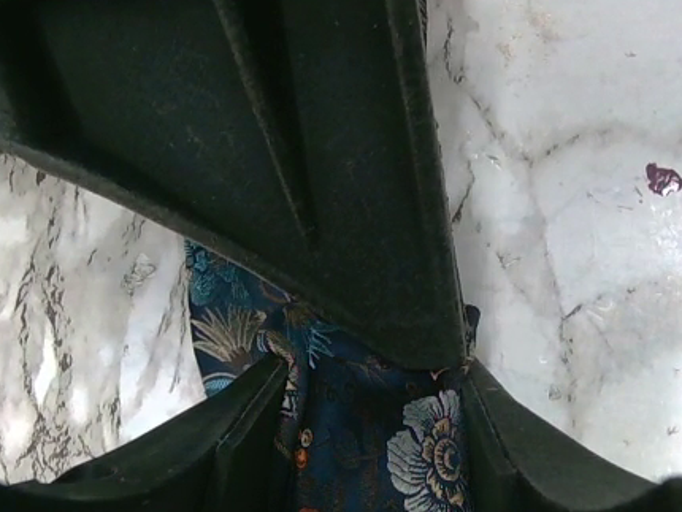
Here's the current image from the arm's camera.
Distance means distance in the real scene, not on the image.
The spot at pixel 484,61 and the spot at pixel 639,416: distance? 100 mm
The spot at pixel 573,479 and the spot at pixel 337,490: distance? 56 mm
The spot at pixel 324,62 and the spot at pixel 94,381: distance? 122 mm
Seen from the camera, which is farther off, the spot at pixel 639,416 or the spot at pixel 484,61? the spot at pixel 484,61
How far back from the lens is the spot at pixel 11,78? 94 mm
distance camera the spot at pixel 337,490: 115 mm
